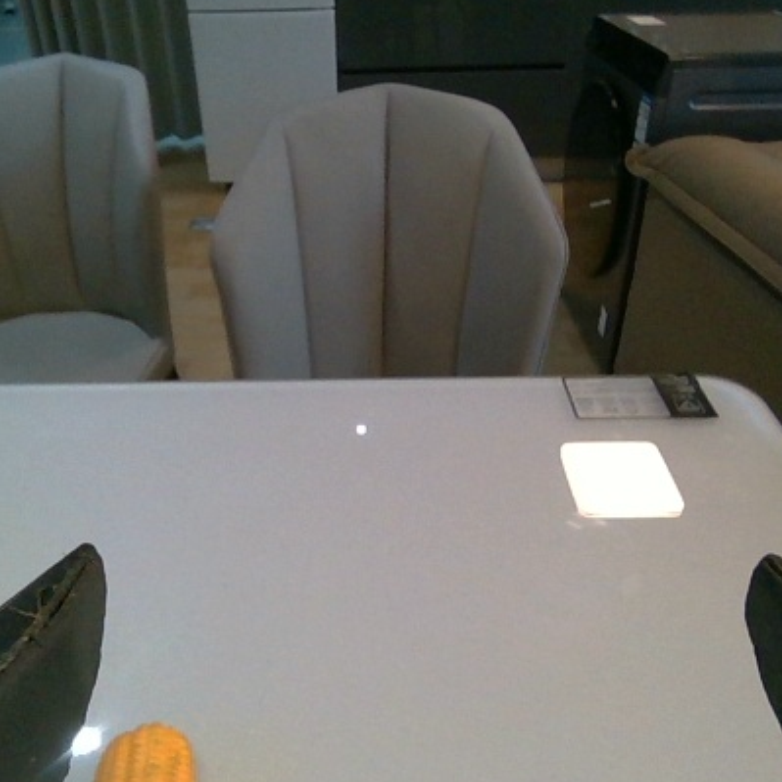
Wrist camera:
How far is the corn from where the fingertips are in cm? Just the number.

32.0

